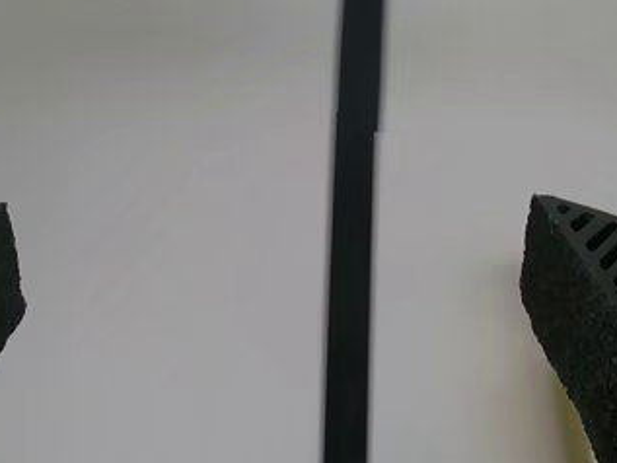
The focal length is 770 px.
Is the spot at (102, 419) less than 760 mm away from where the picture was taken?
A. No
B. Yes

B

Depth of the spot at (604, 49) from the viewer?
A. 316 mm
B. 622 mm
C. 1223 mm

A

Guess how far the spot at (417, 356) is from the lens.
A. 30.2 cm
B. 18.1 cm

A

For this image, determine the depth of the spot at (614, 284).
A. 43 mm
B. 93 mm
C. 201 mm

B

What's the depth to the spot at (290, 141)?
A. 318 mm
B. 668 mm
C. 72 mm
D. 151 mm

A

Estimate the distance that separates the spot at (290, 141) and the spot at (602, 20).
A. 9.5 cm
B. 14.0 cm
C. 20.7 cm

B

